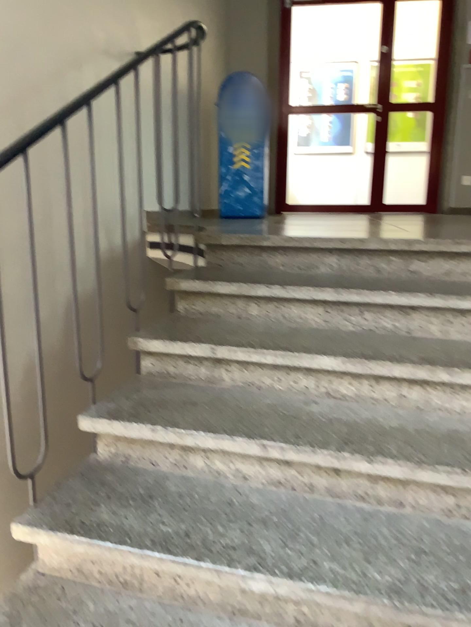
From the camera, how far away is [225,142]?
4191 mm

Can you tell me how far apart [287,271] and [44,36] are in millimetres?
1280

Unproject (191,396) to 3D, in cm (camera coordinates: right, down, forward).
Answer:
(-14, 30, 171)

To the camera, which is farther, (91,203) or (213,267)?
(213,267)

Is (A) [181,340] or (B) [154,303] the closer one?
(A) [181,340]

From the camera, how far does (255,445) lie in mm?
1426

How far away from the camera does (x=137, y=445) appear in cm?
161

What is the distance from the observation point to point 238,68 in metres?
4.56

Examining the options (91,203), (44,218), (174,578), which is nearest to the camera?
(174,578)

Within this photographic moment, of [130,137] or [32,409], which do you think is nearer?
[32,409]

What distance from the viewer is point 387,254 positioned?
84.1 inches

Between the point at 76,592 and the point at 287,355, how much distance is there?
89 centimetres

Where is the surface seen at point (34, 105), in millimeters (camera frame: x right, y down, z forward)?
(-710, -716, 1846)

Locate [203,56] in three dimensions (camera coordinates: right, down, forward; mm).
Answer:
(-264, -2142, 4445)

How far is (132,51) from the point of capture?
271cm

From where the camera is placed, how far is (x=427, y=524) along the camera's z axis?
1306 mm

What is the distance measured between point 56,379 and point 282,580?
1306 mm

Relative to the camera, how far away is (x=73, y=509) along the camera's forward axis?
1.37m

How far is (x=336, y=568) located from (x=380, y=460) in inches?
12.2

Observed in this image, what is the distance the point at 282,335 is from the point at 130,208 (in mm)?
1310

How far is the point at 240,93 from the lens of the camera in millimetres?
4004

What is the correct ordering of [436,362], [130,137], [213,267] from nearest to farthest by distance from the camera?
[436,362]
[213,267]
[130,137]

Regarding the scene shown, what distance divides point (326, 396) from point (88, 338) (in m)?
1.15
